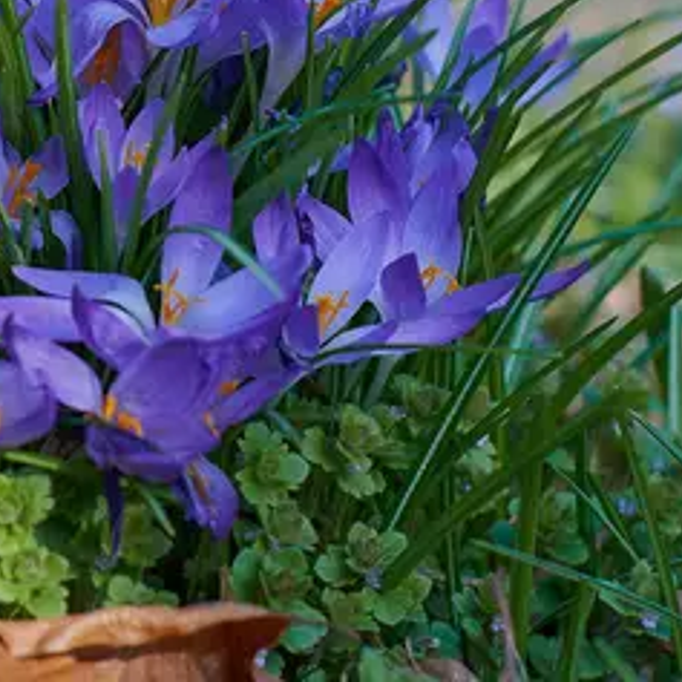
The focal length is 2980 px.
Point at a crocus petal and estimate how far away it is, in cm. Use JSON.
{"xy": [194, 220], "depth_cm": 56.2}
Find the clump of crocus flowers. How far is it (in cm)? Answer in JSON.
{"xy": [58, 148], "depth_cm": 57.7}
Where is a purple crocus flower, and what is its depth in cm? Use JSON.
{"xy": [176, 289], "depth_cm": 56.4}
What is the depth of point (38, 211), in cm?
58.3
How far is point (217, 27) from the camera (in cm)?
57.9
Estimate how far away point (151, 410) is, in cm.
54.0
